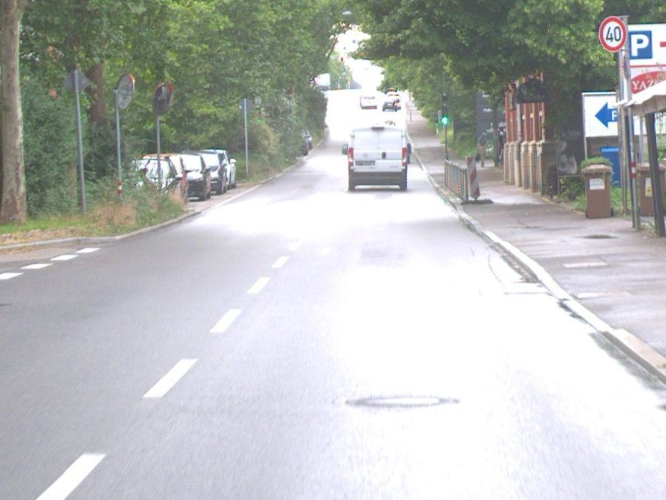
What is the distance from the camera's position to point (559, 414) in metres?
14.4

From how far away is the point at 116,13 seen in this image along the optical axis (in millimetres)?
56302

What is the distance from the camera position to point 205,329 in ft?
70.1

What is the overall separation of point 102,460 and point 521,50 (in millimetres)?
50315

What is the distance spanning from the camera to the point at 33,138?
46542mm

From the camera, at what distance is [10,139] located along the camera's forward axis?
46521 millimetres

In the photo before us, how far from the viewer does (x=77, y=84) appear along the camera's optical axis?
2001 inches

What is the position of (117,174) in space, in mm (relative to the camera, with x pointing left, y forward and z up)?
(4901, 58036, 1701)

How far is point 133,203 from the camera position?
49955 mm

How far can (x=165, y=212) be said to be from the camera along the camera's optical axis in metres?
53.3

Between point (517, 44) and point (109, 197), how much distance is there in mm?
17148

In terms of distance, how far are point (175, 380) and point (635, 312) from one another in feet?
24.1

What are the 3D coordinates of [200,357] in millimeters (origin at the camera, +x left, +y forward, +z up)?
(965, 18607, -780)

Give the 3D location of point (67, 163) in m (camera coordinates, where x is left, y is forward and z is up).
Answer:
(5.00, 48.19, 1.61)

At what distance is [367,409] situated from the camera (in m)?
15.0
